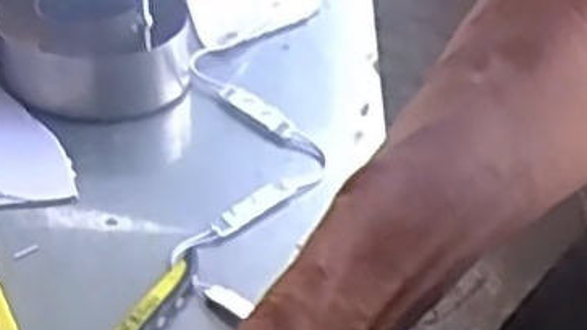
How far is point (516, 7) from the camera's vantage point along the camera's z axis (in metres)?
0.404

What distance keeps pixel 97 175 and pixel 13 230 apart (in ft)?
0.228

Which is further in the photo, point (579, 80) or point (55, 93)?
point (55, 93)

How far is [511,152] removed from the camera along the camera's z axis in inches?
15.24

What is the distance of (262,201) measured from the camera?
0.630 meters

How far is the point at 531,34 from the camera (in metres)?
0.396

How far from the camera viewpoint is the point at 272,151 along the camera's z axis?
0.676 meters

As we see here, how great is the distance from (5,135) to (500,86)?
391 millimetres

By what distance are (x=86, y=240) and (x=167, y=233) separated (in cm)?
4.9

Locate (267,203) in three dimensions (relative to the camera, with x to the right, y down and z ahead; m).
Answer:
(-0.016, 0.023, 0.632)

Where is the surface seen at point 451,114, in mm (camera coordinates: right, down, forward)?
(56, -18, 378)

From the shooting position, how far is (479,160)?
38.0 cm

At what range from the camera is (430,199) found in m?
0.365

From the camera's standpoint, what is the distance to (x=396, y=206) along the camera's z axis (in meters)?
0.359

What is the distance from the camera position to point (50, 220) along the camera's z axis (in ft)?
2.015

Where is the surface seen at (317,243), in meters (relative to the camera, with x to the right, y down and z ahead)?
(0.008, 0.027, 0.351)

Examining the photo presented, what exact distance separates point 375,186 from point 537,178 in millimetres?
68

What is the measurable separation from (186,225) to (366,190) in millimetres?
274

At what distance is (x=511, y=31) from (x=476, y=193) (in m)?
0.066

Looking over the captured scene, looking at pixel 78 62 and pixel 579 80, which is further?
pixel 78 62
